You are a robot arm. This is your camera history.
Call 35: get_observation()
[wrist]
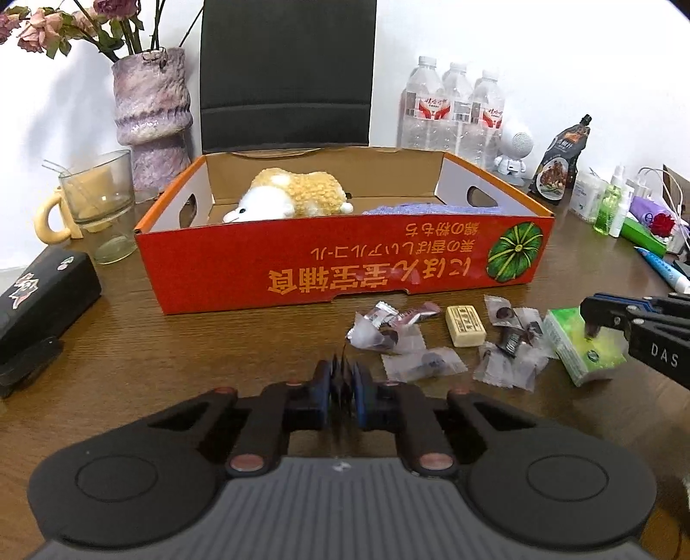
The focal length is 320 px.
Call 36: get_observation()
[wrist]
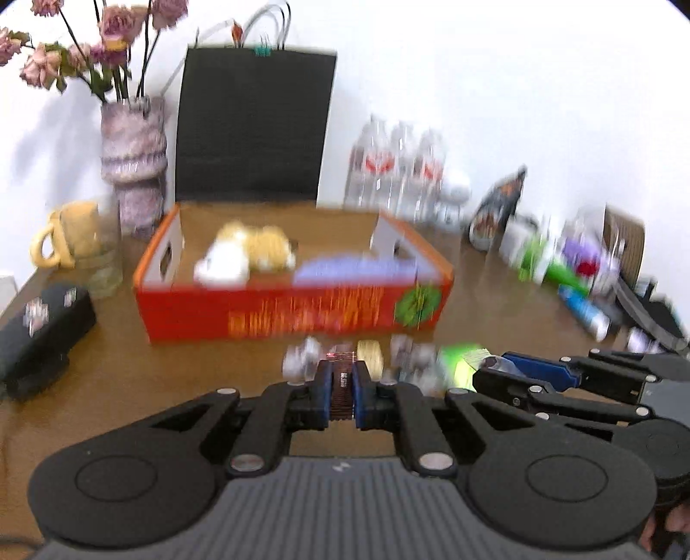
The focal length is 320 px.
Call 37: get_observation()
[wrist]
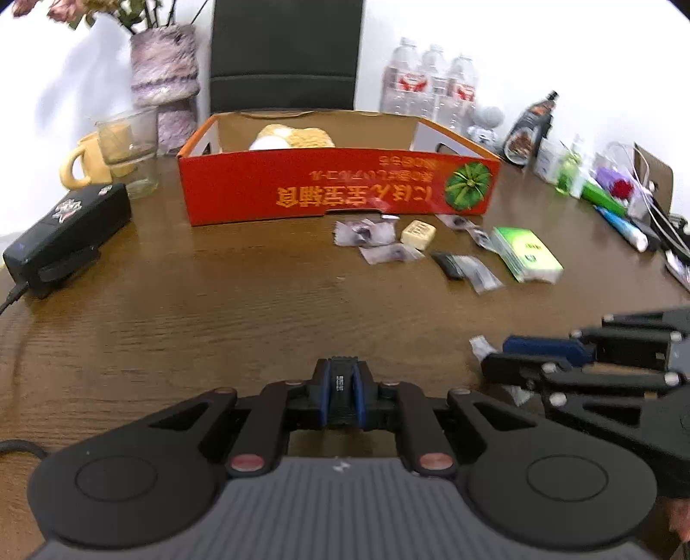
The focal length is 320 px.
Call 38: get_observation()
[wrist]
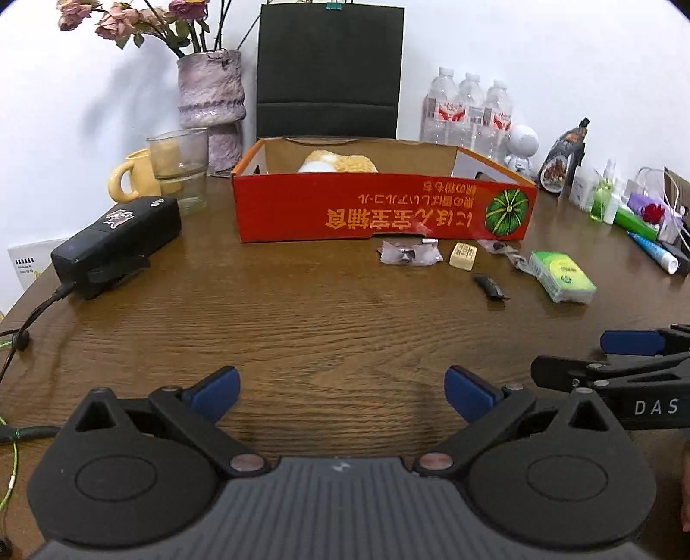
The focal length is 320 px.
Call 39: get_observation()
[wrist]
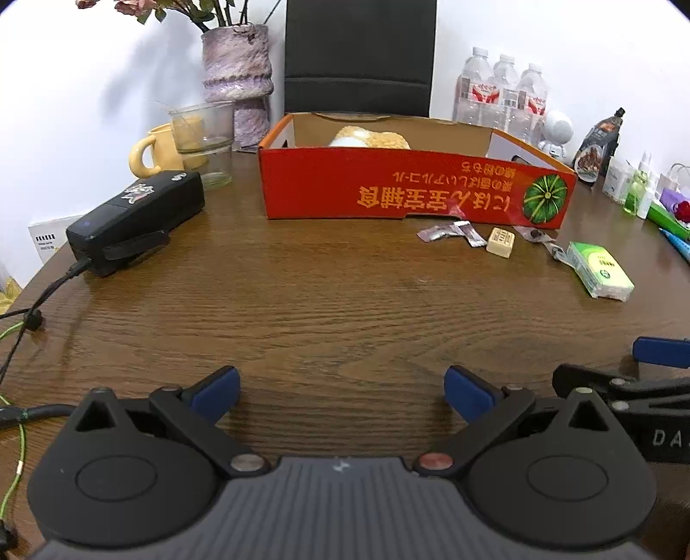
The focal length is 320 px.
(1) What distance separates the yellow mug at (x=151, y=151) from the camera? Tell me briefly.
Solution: 0.415m or so.
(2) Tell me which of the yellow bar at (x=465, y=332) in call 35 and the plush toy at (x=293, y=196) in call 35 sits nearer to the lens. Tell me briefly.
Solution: Should be the yellow bar.
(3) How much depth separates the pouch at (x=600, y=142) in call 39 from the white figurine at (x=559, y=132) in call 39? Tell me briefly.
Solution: Just about 0.083m.
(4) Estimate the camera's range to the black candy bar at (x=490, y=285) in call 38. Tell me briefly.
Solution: Estimated at 0.258m.
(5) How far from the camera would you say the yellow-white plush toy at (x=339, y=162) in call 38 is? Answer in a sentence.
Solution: The camera is 0.404m from the yellow-white plush toy at (x=339, y=162) in call 38.
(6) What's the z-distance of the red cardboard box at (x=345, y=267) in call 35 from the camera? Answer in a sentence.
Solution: The camera is 0.223m from the red cardboard box at (x=345, y=267) in call 35.
